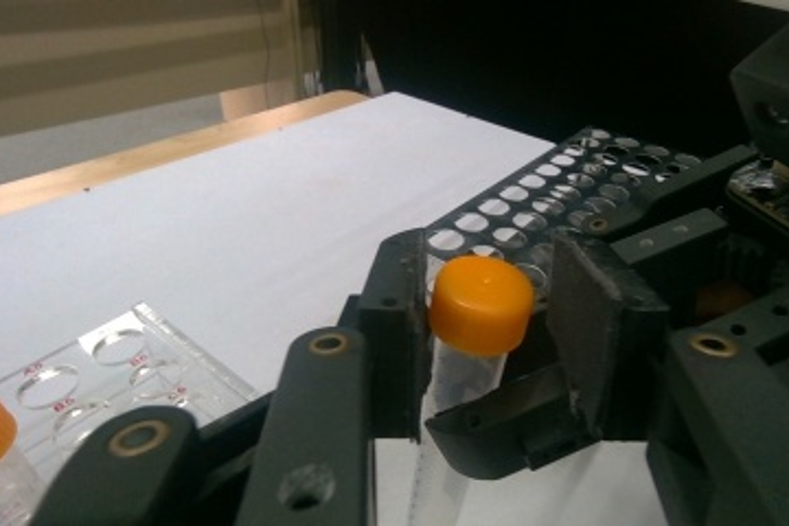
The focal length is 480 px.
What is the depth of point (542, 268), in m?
0.233
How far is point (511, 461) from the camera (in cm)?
11.1
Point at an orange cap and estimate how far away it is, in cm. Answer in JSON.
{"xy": [483, 290], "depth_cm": 9.9}
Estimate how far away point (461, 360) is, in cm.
10.2
